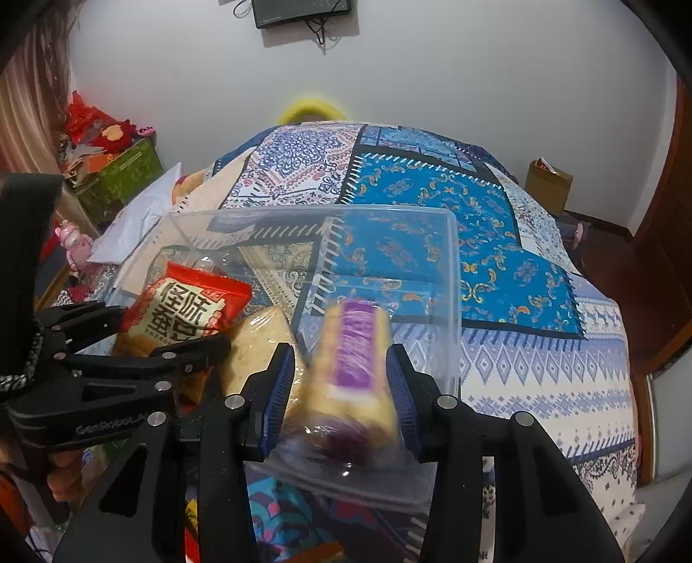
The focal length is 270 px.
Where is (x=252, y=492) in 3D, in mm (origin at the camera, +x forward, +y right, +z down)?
(129, -56, 132)

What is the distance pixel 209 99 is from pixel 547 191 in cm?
161.9

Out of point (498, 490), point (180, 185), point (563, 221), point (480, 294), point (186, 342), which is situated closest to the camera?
point (498, 490)

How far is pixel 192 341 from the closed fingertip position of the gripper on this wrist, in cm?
8.2

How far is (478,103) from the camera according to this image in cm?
84.1

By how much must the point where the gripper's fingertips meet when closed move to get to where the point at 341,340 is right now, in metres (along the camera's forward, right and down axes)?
(0.012, 0.001, -0.008)

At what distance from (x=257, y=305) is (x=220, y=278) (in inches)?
2.32

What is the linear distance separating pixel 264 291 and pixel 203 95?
1.37 m

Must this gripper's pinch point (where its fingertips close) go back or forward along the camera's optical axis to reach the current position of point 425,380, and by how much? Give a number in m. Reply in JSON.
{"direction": "back", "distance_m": 0.044}

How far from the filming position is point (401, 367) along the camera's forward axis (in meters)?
0.09

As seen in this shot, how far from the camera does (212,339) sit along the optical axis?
0.14 meters

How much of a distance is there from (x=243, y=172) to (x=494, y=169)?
43.2 centimetres

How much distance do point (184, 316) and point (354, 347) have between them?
0.11m

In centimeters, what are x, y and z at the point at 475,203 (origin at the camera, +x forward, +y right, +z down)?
(30.0, 17.7, -10.8)

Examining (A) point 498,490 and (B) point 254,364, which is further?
(B) point 254,364

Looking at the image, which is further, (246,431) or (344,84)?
(344,84)

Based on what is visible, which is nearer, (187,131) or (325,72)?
(325,72)

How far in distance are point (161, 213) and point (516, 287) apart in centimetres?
85.7

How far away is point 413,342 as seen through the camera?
185 millimetres

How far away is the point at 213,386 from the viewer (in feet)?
0.47

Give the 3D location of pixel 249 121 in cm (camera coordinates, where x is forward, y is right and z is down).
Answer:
(109.0, -44.1, -81.7)

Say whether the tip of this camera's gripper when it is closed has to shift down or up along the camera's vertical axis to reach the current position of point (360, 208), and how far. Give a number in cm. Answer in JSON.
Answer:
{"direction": "up", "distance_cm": 8.8}

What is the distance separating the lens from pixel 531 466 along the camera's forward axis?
4.3cm

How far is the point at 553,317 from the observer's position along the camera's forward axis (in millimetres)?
185

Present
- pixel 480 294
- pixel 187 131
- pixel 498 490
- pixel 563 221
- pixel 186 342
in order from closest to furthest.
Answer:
pixel 498 490 < pixel 186 342 < pixel 480 294 < pixel 563 221 < pixel 187 131

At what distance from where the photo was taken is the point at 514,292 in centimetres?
20.2

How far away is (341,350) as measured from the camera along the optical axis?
0.14 m
